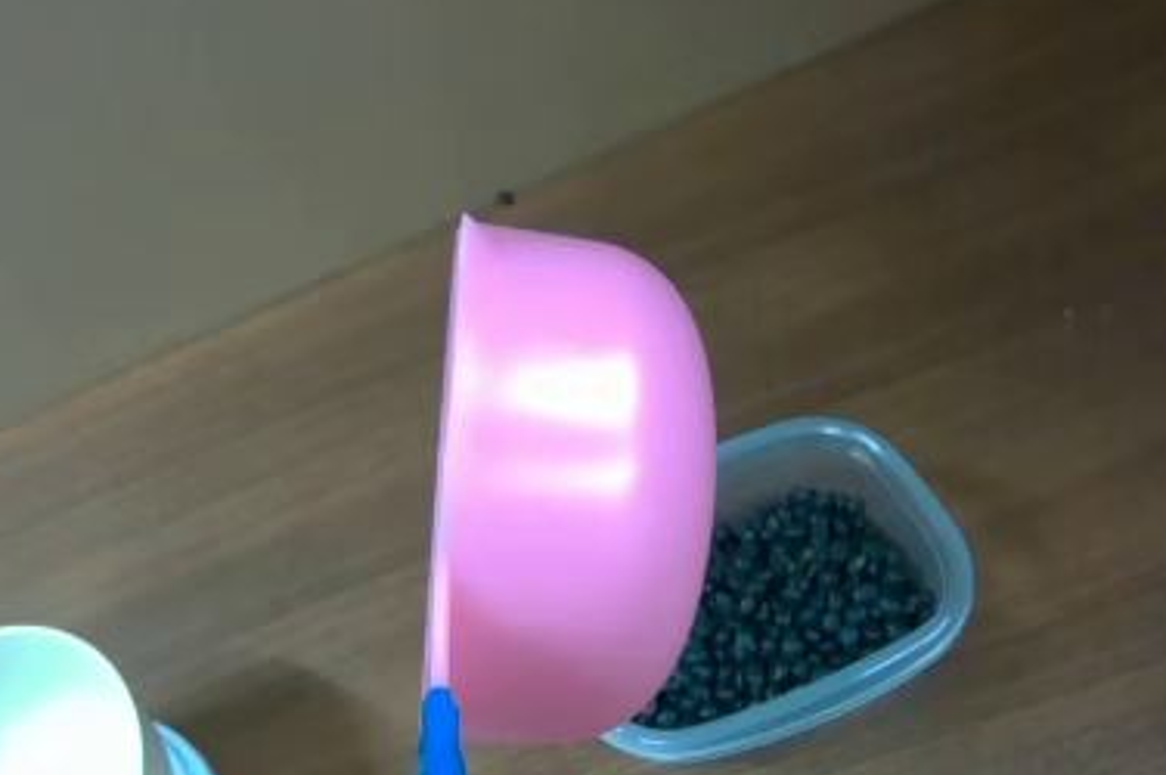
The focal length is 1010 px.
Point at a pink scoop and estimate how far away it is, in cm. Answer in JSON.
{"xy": [575, 500], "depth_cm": 10.7}
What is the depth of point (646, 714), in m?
0.396
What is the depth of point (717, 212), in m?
0.604
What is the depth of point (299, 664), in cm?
51.4
